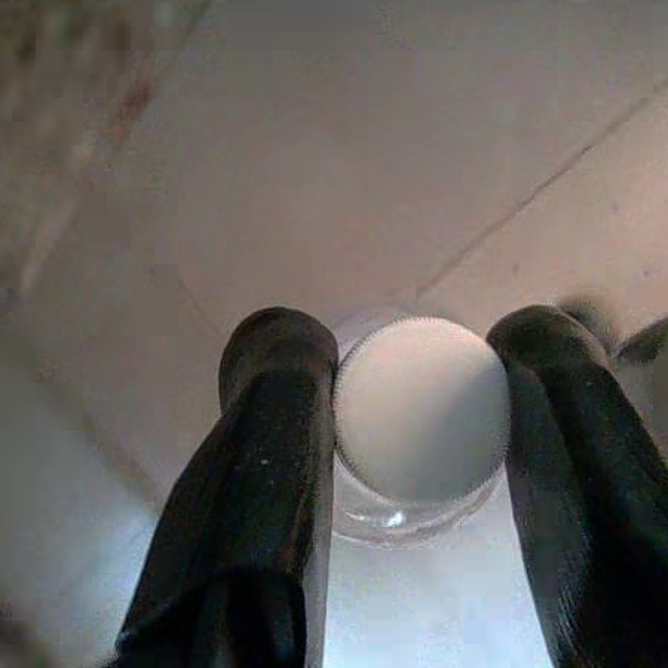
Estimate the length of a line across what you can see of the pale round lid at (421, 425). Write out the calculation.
Actual size: about 2.7 cm
Edge pixels: (421, 318), (421, 501)
Size in the image = 501 - 318 = 183 px
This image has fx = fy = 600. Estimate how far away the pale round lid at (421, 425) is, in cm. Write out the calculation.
Distance from the camera = focal length * actual size / size in the image = 600 * 2.7 / 183 = 8.9 cm
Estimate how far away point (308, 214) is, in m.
0.64
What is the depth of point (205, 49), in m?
0.64
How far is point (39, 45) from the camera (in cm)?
67.8
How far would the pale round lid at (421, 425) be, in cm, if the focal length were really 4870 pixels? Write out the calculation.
Distance from the camera = focal length * actual size / size in the image = 4870 * 2.7 / 183 = 71.9 cm
